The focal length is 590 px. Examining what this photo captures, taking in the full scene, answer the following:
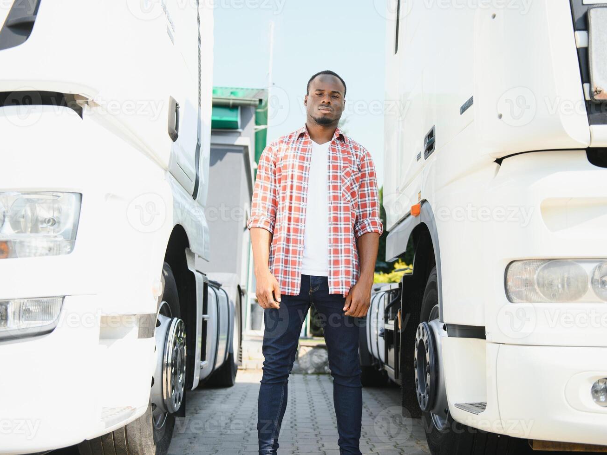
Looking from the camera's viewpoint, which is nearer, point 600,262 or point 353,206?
point 600,262

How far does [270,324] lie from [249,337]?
7447 mm

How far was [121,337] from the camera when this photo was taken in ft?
6.91

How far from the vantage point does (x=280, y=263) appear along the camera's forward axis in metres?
2.93

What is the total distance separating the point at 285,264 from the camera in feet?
9.60

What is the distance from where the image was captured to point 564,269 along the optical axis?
6.39 feet

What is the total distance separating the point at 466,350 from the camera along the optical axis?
2.33 metres

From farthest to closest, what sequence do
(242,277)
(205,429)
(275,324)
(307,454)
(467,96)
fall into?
1. (242,277)
2. (205,429)
3. (307,454)
4. (275,324)
5. (467,96)

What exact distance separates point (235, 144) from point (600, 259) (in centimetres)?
949

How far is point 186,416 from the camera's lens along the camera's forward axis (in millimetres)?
4932

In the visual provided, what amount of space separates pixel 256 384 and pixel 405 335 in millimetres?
4156

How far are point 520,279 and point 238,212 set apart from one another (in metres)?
9.10

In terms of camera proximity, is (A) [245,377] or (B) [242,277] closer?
(A) [245,377]

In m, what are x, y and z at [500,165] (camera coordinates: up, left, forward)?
(0.23, -0.72, 2.16)

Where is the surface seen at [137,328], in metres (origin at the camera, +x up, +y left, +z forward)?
(-0.37, 0.61, 2.18)

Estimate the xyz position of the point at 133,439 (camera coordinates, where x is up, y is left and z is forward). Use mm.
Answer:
(-886, 707, 2470)

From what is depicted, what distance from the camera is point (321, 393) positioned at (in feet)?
21.0

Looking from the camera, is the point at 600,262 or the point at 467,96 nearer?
the point at 600,262

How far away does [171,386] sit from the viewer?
288 cm

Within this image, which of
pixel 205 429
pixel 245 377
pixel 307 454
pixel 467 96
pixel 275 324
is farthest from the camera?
pixel 245 377

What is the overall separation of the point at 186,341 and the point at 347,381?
1003mm

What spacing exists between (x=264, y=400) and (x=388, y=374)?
212 cm

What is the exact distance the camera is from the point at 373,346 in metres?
5.70
